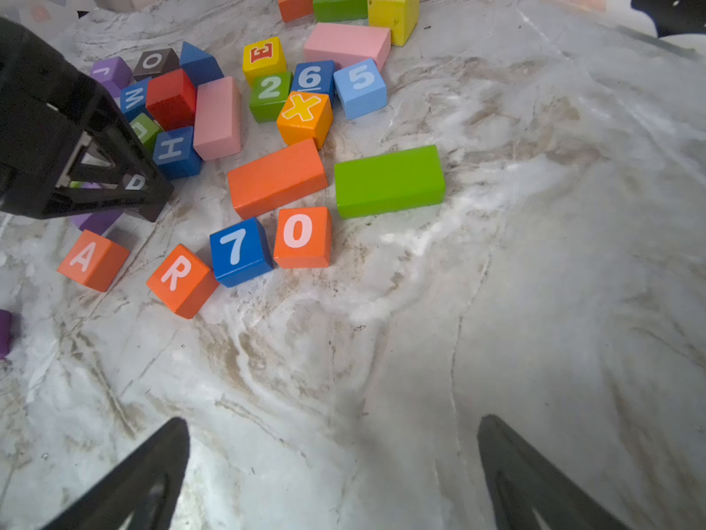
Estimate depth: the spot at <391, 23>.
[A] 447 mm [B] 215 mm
[B] 215 mm
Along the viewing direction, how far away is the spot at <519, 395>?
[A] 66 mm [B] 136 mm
[B] 136 mm
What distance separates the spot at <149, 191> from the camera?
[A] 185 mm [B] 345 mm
[A] 185 mm
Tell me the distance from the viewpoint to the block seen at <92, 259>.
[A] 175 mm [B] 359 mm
[A] 175 mm
